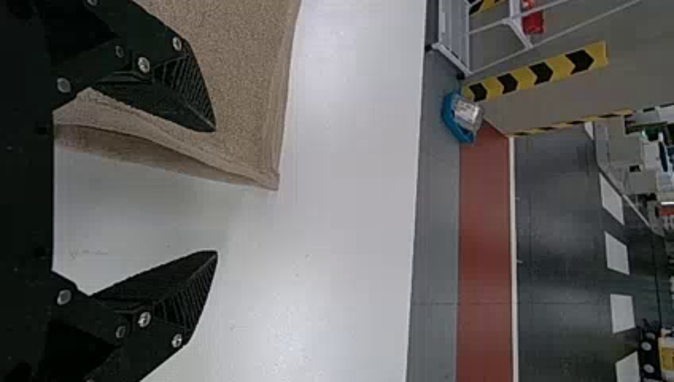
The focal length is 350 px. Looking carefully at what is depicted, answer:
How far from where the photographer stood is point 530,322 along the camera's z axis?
2.852m

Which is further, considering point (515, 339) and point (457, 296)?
point (515, 339)

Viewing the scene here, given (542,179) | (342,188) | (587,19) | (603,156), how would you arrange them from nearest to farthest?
(342,188)
(587,19)
(542,179)
(603,156)

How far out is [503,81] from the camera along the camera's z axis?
7.063 ft

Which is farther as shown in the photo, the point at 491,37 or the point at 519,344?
the point at 519,344

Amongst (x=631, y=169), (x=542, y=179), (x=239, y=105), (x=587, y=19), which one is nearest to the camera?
(x=239, y=105)

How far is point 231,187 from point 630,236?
954.8cm

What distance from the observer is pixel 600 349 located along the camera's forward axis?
4480mm

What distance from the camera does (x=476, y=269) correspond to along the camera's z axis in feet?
7.426

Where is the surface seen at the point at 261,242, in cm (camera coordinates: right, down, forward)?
(-6.4, 4.2, 27.3)

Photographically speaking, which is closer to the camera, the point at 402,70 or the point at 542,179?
the point at 402,70

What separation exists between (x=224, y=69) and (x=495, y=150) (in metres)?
2.758

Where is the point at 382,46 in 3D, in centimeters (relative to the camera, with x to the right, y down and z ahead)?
(4.8, -17.2, 41.5)

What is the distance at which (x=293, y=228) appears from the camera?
0.296 m

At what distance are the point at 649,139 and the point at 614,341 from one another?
4275mm

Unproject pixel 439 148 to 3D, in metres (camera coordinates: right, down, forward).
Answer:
(0.588, -0.246, 2.085)

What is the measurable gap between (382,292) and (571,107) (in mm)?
2505

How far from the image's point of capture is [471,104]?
2.153 metres

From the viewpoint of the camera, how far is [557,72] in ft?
6.366

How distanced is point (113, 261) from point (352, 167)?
220mm

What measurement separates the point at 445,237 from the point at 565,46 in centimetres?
125.4

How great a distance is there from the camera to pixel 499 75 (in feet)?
7.051

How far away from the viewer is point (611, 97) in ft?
6.951
